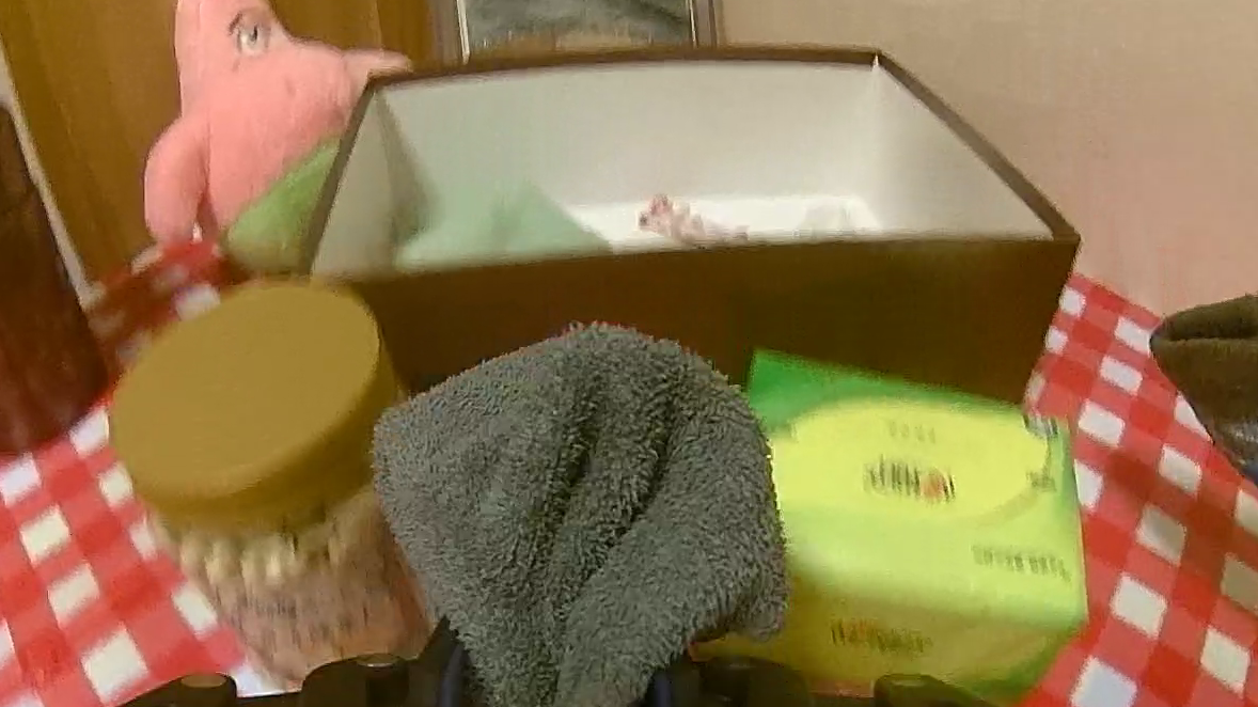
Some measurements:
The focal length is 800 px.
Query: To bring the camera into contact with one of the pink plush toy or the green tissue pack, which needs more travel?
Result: The pink plush toy.
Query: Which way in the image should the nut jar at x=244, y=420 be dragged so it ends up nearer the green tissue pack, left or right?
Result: Right.
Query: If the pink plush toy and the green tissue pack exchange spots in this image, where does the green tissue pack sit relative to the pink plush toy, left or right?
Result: Left.
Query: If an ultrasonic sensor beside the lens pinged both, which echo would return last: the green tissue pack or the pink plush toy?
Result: The pink plush toy.
